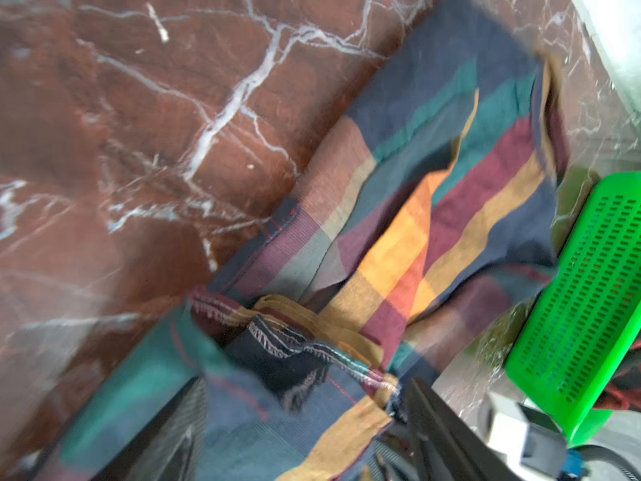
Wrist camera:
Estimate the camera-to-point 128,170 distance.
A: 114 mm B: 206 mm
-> A
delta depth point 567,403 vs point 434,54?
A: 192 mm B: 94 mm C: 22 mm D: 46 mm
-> A
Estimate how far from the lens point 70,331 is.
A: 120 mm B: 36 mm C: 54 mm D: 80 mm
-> A
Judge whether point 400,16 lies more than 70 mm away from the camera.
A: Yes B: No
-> A
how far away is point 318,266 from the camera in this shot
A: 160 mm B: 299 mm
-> A
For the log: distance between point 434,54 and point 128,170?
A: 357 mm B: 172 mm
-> B
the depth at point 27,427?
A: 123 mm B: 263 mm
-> A
